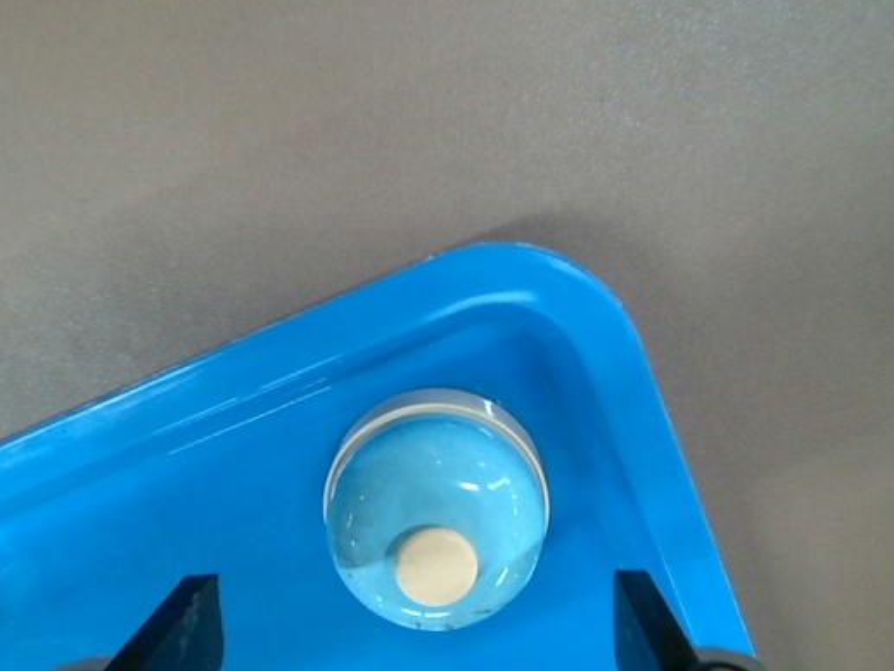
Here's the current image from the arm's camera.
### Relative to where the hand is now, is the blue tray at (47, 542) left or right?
Left, that's it.

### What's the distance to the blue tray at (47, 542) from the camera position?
Roughly 20.8 centimeters from the viewpoint.

